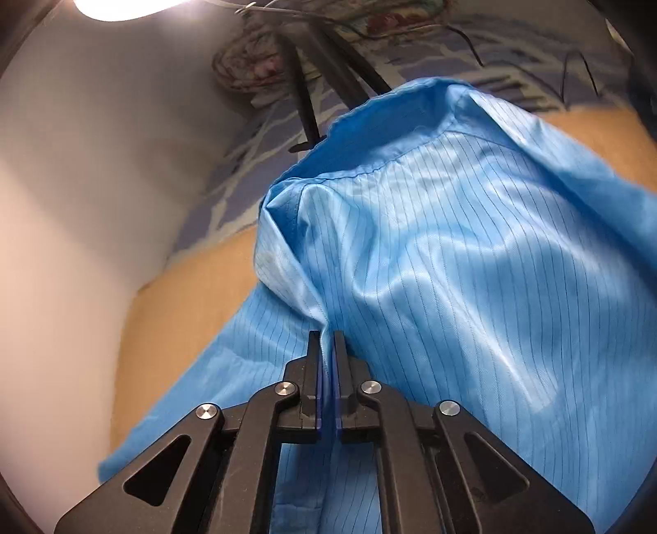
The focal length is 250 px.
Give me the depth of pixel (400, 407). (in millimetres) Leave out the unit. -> 62
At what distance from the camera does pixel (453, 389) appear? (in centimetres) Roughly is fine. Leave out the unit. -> 8
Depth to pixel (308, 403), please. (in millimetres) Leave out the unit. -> 69
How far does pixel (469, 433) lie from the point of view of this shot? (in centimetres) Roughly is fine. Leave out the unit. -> 5
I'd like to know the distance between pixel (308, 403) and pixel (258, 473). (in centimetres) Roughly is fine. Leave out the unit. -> 3
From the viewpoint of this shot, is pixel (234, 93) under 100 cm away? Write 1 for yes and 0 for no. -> 1
